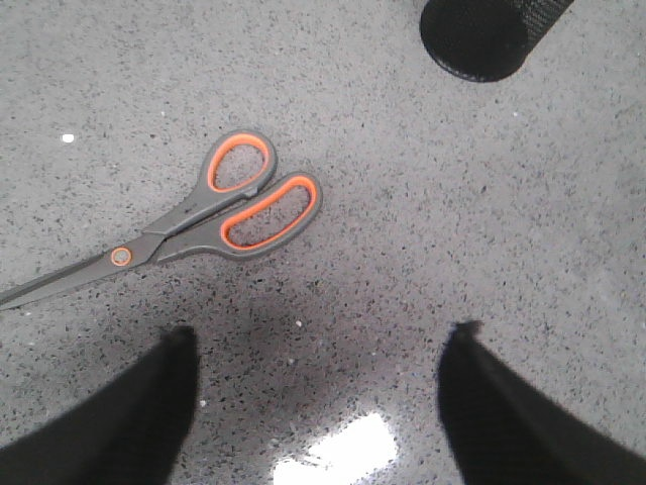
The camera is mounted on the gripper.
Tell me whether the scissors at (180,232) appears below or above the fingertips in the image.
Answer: above
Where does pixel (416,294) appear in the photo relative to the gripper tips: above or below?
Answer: above
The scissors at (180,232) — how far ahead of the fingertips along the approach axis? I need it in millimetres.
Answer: 175 mm
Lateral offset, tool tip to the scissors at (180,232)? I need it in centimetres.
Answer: 8.1 cm to the left
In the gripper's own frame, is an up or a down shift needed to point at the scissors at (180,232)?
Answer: down
